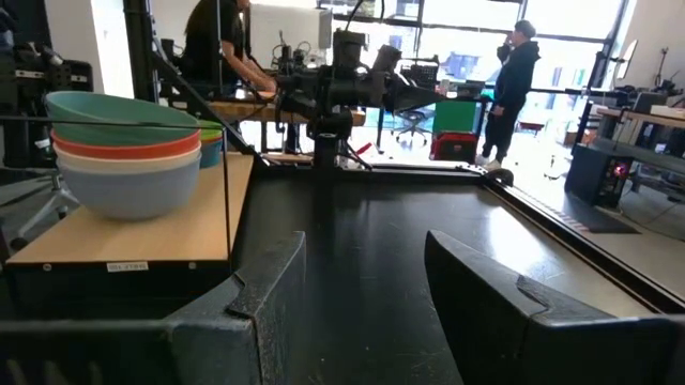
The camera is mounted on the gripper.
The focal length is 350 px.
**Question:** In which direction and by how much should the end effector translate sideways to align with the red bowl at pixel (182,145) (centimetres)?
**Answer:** left 19.7 centimetres

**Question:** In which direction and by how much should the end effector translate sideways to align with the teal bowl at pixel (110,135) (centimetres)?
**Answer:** left 24.9 centimetres

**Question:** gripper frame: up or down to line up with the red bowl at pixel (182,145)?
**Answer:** down

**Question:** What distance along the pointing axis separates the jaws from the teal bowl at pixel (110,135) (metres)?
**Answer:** 0.256 metres

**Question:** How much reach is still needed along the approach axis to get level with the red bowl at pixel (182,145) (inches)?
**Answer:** 11.8 inches

